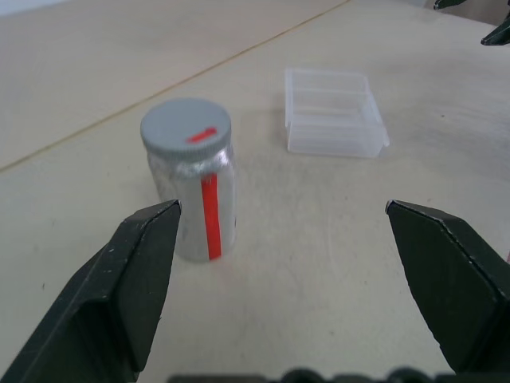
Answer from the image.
How wide is the lid, so I know how far to open the claw? (Unit: cm) Answer in a sentence. Width-wise, the lid comes in at 5 centimeters.
From where this photo was taken, how far away is the lid? (Unit: cm) Answer in a sentence. The lid has a depth from the camera of 16 centimeters.
